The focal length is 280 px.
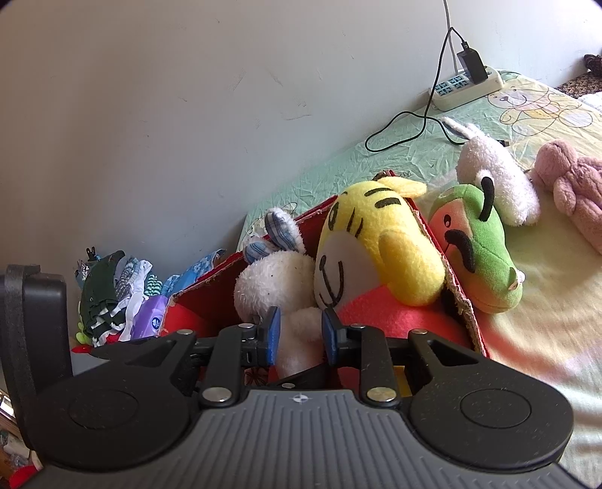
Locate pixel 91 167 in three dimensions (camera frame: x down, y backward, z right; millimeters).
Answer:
(-220, -619, -608)

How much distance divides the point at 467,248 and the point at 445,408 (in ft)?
0.53

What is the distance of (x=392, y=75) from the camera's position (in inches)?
19.81

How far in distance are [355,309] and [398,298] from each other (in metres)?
0.03

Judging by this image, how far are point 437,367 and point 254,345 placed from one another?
0.203ft

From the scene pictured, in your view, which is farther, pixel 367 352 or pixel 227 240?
pixel 227 240

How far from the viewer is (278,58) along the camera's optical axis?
0.49 meters

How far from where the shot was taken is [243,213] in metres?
0.73

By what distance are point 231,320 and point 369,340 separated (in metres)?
0.29

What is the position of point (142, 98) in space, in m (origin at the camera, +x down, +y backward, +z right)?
(-0.342, -0.519, -0.375)

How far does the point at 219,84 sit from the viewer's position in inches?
20.40

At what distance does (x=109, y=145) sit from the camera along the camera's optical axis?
58.5cm

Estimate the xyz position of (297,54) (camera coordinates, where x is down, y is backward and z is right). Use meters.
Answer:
(-0.389, -0.483, -0.010)

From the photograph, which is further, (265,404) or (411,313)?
(411,313)

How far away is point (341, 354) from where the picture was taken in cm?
9.3

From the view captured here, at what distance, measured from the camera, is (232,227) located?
76.1cm

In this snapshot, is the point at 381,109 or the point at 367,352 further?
the point at 381,109

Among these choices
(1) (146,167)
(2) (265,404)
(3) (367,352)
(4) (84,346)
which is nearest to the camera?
(2) (265,404)

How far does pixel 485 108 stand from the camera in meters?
0.39

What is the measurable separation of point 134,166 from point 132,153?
40 mm

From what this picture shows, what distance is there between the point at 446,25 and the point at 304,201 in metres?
0.52

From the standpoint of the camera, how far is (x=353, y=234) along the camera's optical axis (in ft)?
0.55

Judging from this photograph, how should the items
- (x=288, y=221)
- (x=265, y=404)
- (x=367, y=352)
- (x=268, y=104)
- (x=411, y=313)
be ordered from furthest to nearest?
(x=268, y=104), (x=288, y=221), (x=411, y=313), (x=367, y=352), (x=265, y=404)
